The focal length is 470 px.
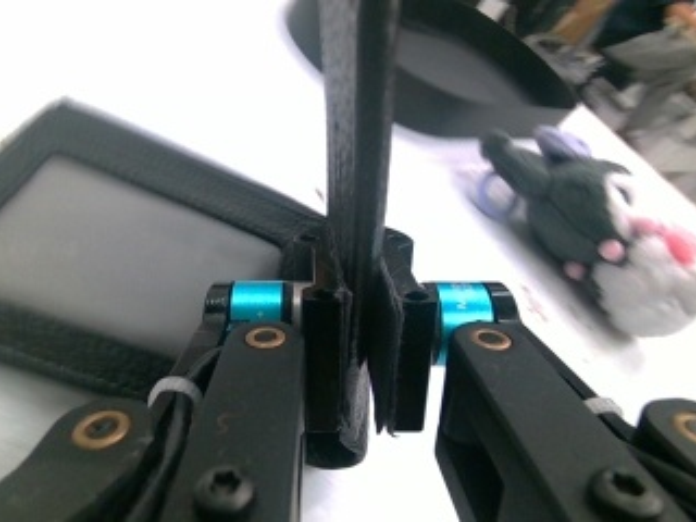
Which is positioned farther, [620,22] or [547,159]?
[620,22]

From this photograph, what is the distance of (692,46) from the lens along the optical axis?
255.5 centimetres

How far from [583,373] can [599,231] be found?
0.230 feet

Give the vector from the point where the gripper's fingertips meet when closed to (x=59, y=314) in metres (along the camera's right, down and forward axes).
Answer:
(-0.073, 0.006, 0.000)

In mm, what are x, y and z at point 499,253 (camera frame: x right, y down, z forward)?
(77, -4, 251)

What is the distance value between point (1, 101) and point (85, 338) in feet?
0.302

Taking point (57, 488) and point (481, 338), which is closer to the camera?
point (57, 488)

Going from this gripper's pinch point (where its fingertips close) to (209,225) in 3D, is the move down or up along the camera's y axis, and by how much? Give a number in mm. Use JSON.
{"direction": "up", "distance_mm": 20}

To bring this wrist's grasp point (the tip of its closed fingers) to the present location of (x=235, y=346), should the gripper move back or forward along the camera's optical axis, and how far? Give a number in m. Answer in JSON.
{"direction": "back", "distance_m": 0.045}

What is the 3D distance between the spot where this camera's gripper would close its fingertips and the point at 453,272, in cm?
11.5

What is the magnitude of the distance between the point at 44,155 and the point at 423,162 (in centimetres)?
19.2

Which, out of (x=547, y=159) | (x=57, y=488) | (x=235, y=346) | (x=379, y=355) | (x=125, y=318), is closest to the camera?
(x=57, y=488)

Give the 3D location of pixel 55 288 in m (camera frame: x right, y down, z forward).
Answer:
(-0.077, 0.007, 0.118)

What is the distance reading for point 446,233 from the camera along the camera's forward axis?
9.33 inches

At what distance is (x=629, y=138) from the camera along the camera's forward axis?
126.50 inches

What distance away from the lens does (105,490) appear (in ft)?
0.153

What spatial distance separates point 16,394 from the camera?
3.89 inches

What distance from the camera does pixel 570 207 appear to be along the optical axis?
245 millimetres

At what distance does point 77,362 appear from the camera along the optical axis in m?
0.110

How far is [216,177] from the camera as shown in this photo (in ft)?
0.578

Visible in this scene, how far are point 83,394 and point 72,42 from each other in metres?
0.151

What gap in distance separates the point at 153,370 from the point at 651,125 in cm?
367.7

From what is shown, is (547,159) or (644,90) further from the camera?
(644,90)

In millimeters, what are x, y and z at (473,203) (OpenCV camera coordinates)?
(69, -32, 272)

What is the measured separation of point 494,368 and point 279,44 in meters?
0.258

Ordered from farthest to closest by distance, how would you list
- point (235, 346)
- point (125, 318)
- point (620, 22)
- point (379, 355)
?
point (620, 22), point (125, 318), point (379, 355), point (235, 346)

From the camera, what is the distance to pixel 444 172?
0.278 m
